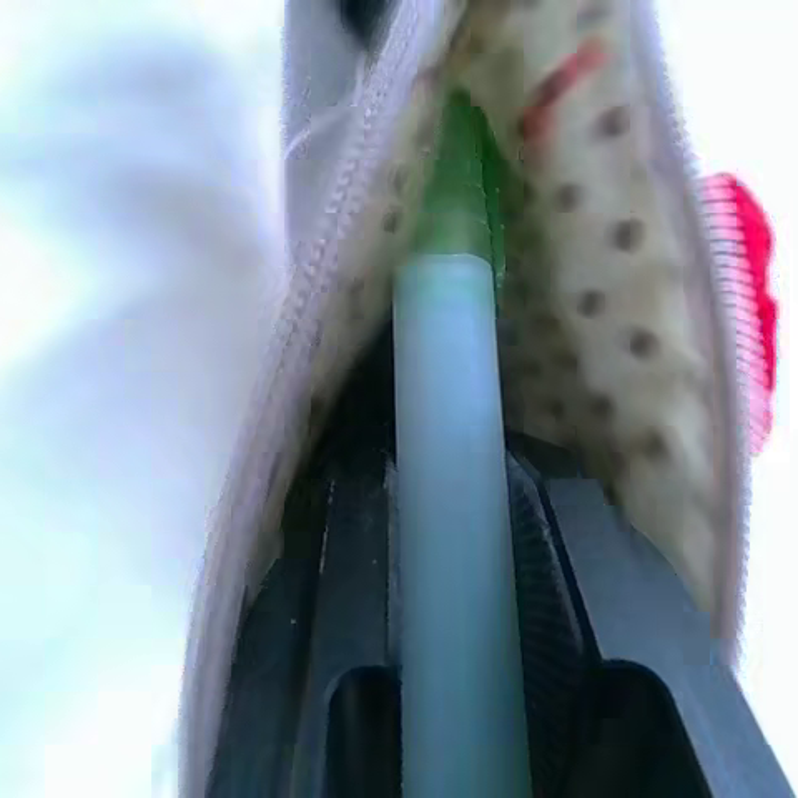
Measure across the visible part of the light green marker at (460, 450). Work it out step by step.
Actual size ≈ 1.2 cm
Endpoints: (396, 454), (504, 448)
Size in the image = √((504 − 396)² + (454 − 448)²) = 108 px
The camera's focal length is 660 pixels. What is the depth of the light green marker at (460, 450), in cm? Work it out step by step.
Depth = focal length × actual size ÷ size in the image = 660 × 1.2 ÷ 108 = 7.3 cm
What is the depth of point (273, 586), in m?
0.06
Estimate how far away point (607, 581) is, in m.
0.06
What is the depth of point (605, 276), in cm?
7.5
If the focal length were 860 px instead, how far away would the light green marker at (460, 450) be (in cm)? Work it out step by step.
Depth = focal length × actual size ÷ size in the image = 860 × 1.2 ÷ 108 = 9.6 cm
